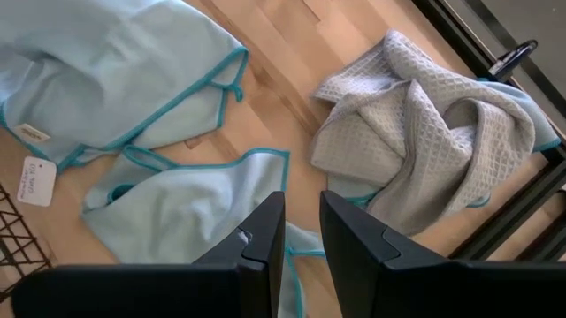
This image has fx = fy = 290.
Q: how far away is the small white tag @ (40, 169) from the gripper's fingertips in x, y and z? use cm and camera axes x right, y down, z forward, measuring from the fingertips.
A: (-27.2, -0.6, 19.9)
